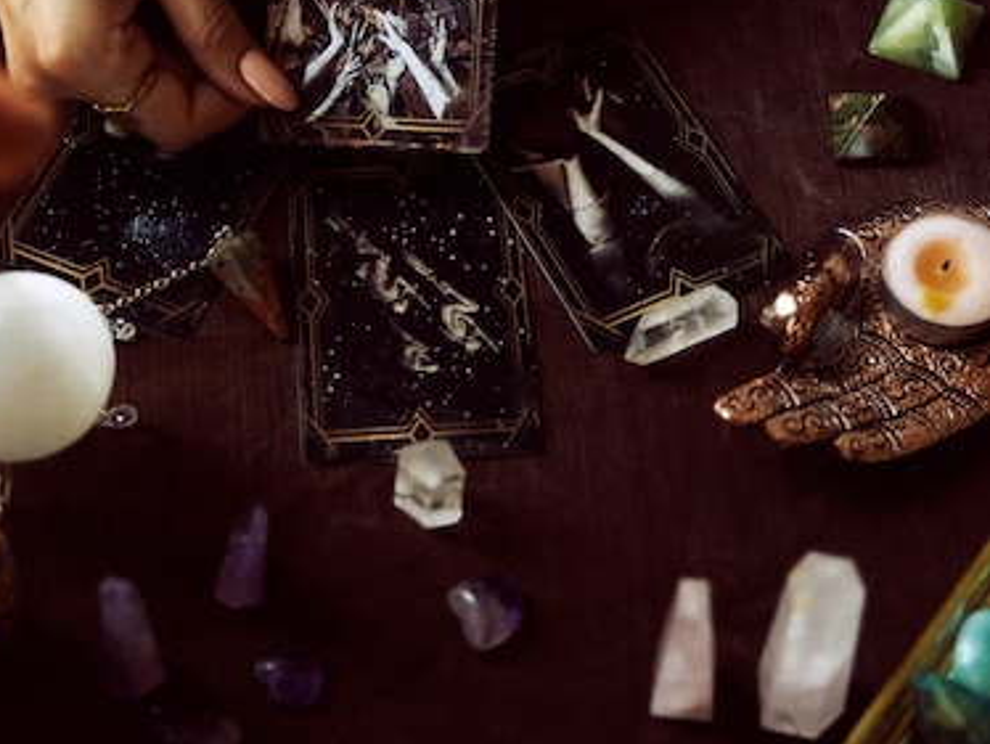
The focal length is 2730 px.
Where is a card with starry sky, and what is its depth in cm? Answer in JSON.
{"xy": [620, 186], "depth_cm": 84.4}
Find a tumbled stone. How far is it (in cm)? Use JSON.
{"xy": [811, 647], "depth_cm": 75.2}
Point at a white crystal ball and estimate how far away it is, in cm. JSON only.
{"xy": [17, 366], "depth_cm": 72.2}
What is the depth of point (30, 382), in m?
0.723
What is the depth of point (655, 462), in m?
0.794
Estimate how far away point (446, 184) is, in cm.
84.1
